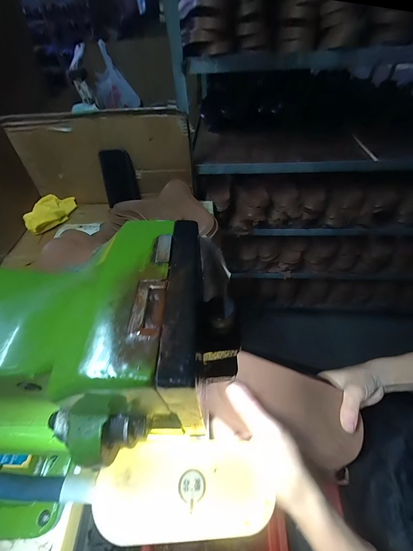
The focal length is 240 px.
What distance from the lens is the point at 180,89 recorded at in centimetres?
63.3

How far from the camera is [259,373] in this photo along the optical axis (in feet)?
0.94

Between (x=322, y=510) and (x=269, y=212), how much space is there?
2.446 feet

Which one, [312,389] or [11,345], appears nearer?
[11,345]

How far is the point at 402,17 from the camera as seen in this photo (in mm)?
413

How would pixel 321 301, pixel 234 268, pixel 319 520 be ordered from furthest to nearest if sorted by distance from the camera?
pixel 321 301 → pixel 234 268 → pixel 319 520

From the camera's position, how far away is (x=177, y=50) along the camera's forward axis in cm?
54.0

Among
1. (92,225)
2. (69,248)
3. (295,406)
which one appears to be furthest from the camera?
(92,225)

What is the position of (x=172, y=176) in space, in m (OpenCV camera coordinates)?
(-0.101, -0.298, 0.733)

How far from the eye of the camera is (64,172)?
746 millimetres

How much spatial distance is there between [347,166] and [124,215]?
0.61 m

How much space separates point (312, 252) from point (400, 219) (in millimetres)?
284

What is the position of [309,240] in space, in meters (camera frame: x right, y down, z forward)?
(0.378, -0.129, 0.894)

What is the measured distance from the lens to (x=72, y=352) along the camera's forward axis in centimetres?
10.0

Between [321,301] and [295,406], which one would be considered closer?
[295,406]

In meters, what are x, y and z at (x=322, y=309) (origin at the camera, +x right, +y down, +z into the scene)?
(0.594, 0.174, 1.246)

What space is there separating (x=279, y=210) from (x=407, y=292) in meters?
0.87

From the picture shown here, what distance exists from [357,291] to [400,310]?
27.0 cm

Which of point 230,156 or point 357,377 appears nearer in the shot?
point 357,377

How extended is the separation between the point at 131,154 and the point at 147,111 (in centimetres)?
14.3

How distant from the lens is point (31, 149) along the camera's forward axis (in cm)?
68.7

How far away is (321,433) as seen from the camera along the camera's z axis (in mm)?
311

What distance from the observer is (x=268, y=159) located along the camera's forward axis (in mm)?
855
